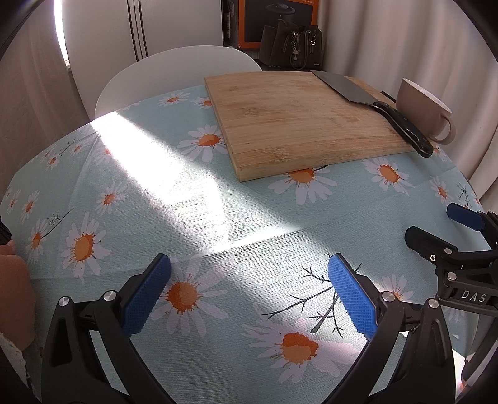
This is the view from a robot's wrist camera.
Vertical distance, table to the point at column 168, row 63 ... 4.2 cm
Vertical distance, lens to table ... 11.6 cm
